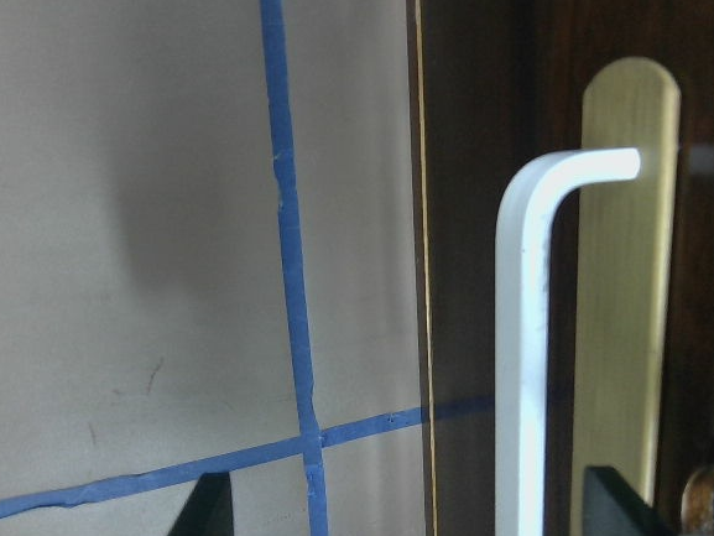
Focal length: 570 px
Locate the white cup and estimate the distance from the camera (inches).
I can't see the white cup here.
Where in the image do you see the white bar handle, and how far from the camera (in inches)?
(524,347), 5.7 inches
